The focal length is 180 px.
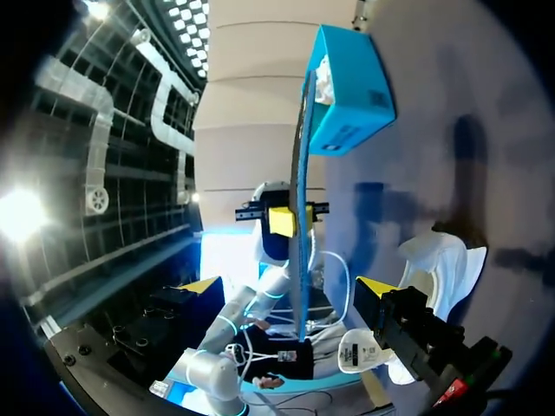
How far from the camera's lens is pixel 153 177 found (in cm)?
425.0

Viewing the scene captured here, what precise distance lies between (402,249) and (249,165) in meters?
1.778

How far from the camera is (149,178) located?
4084 millimetres

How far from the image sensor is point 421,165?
0.251 m

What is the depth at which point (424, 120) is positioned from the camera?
0.219 m

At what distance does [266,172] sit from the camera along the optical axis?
181.2 centimetres

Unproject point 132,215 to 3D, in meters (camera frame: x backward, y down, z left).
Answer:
(-3.558, 0.054, 4.235)

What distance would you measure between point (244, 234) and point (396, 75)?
1845 mm

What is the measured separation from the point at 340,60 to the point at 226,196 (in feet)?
5.846

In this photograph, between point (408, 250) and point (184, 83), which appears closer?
point (408, 250)

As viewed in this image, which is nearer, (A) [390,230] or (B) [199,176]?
(A) [390,230]

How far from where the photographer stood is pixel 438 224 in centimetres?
21.8

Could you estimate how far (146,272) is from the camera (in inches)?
157.58

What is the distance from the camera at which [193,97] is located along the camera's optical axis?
4915 millimetres

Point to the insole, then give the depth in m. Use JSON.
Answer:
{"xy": [301, 191], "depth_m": 0.129}

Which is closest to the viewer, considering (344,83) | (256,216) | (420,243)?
(420,243)

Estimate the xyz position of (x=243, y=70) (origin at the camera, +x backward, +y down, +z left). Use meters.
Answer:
(-1.619, -1.686, 0.548)

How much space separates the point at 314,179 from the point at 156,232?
519.0 centimetres
